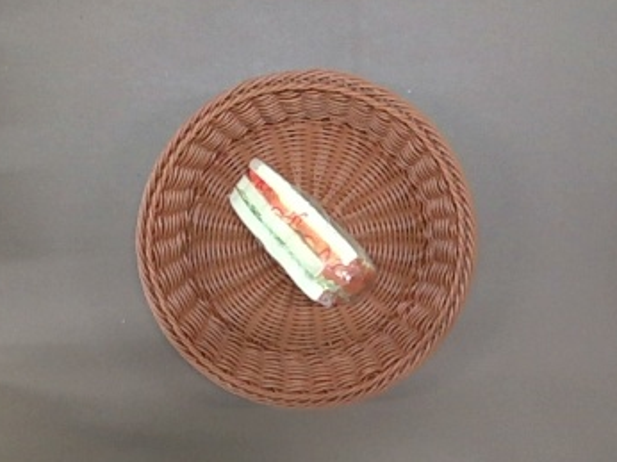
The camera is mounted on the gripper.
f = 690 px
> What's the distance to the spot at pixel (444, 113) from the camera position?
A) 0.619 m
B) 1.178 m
A) 0.619 m
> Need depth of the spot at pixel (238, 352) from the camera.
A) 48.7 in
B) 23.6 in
B) 23.6 in
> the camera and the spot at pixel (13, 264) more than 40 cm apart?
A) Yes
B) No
A) Yes
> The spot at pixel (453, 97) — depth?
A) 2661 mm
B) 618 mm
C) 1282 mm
B) 618 mm
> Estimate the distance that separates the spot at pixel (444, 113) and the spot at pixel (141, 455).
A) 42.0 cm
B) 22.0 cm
A) 42.0 cm
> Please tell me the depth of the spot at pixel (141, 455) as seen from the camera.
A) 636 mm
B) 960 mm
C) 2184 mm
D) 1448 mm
A) 636 mm
